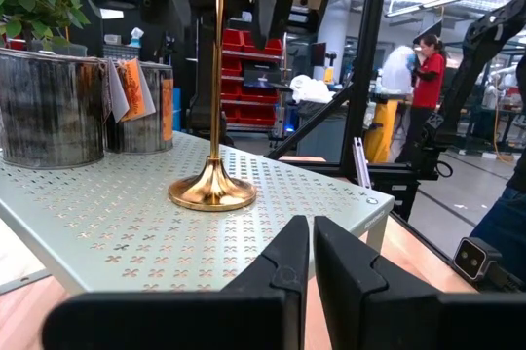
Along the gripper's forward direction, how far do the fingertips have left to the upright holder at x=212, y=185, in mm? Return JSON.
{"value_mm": 119}
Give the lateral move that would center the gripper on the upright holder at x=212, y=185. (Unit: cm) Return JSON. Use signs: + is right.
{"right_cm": -6}
